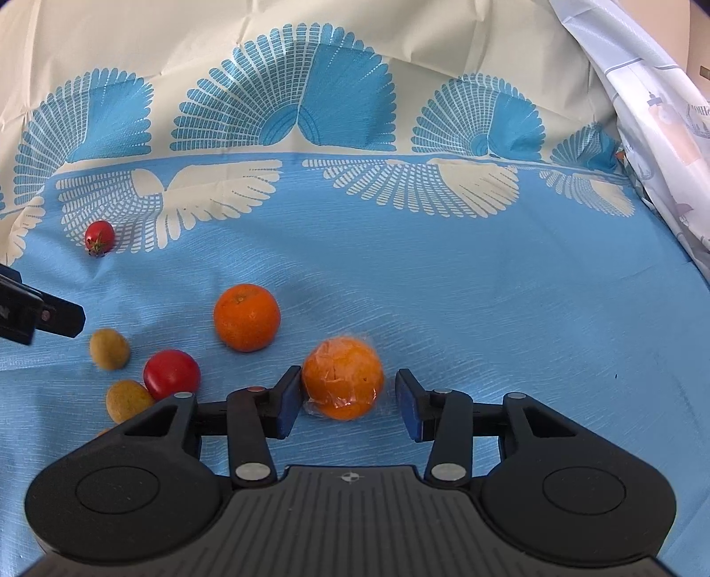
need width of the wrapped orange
I'd say 3.2 centimeters.
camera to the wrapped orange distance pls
The depth is 12.3 centimeters.
